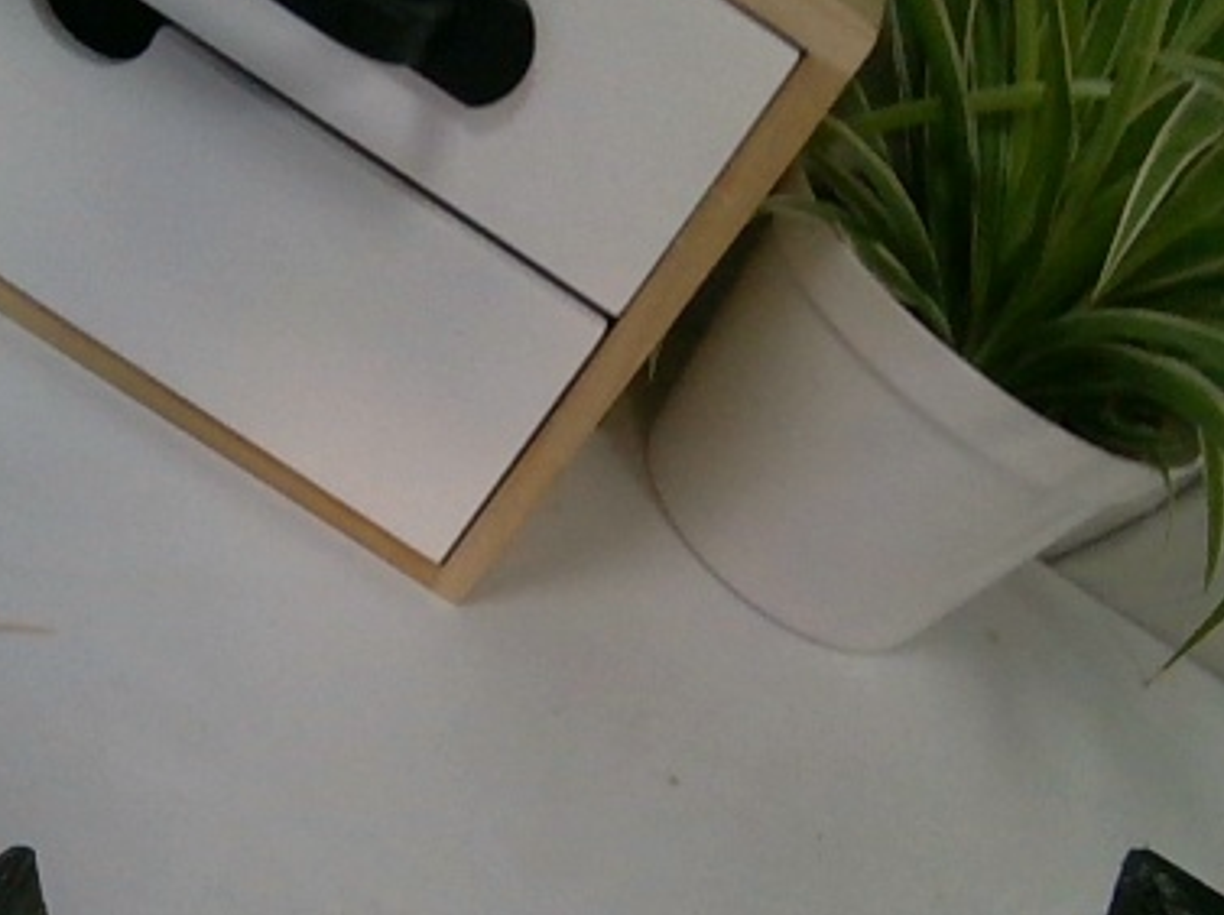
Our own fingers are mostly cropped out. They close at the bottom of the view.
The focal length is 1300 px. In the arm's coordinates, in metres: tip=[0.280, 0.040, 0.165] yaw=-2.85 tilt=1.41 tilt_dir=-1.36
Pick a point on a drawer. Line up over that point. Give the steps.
Drawer: at (628, 73)
Where the gripper would land: below the picture
Gap right in the picture ≈ 0.039 m
Gap up in the picture ≈ 0.247 m
Picture right, in the arm's axes = (cos(yaw), sin(yaw)) = (cos(-2.85), sin(-2.85)) = (-0.958, -0.287)
Picture up, in the arm's axes = (-sin(yaw), cos(yaw)) = (0.287, -0.958)
Move = gap right × picture right + gap up × picture up = 0.039 × (-0.958, -0.287) + 0.247 × (0.287, -0.958) = (0.034, -0.248) m
New position = tip + move = (0.280, 0.040) + (0.034, -0.248) = (0.314, -0.208) m
Distance to move = √(0.034² + (-0.248)²) = 0.250 m
Lined up before moving (within 0.02 m)? 0.250 ≥ 0.02, so no
